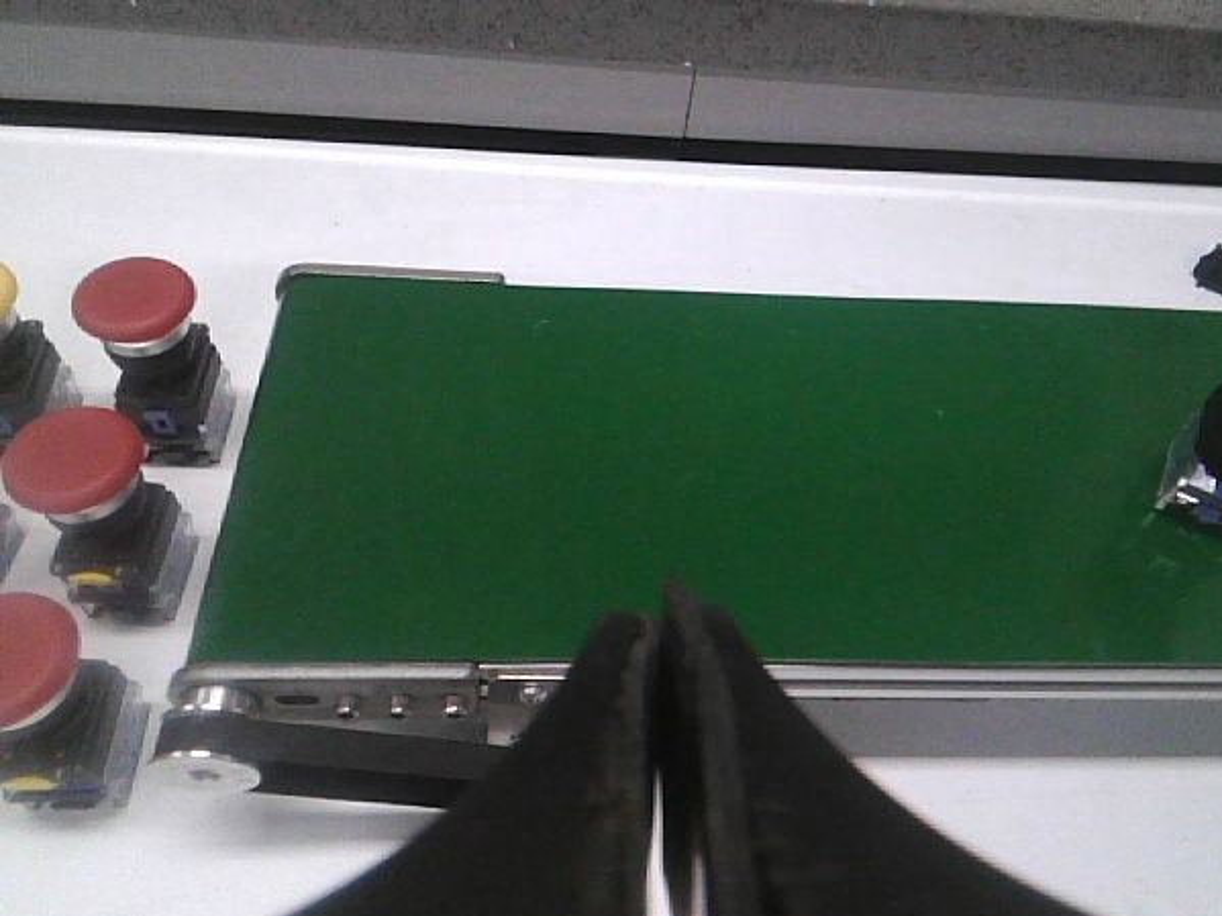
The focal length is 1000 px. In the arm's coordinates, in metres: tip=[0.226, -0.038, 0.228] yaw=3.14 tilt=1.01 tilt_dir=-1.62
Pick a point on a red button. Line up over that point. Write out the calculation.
Red button: at (133, 300)
Going straight down, the gripper lands: below the image
Error right in the image ~ -0.161 m
Error up in the image ~ 0.200 m
Image right, in the arm's axes = (cos(yaw), sin(yaw)) = (cos(3.14), sin(3.14)) = (-1.000, 0.002)
Image up, in the arm's axes = (-sin(yaw), cos(yaw)) = (-0.002, -1.000)
Move = error right * image right + error up * image up = -0.161 * (-1.000, 0.002) + 0.200 * (-0.002, -1.000) = (0.161, -0.200) m
New position = tip + move = (0.226, -0.038) + (0.161, -0.200) = (0.387, -0.238) m
Length of the move = sqrt(0.161**2 + (-0.200)**2) = 0.257 m
Lined up to begin with (within 0.02 m)? 0.257 >= 0.02, so no
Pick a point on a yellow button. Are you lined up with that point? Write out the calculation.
Yellow button: at (7, 274)
Going straight down, the gripper lands: below the image
Error right in the image ~ -0.206 m
Error up in the image ~ 0.210 m
Image right, in the arm's axes = (cos(yaw), sin(yaw)) = (cos(3.14), sin(3.14)) = (-1.000, 0.002)
Image up, in the arm's axes = (-sin(yaw), cos(yaw)) = (-0.002, -1.000)
Move = error right * image right + error up * image up = -0.206 * (-1.000, 0.002) + 0.210 * (-0.002, -1.000) = (0.206, -0.210) m
New position = tip + move = (0.226, -0.038) + (0.206, -0.210) = (0.432, -0.248) m
Length of the move = sqrt(0.206**2 + (-0.210)**2) = 0.294 m
Lined up (within 0.02 m)? 0.294 >= 0.02, so no
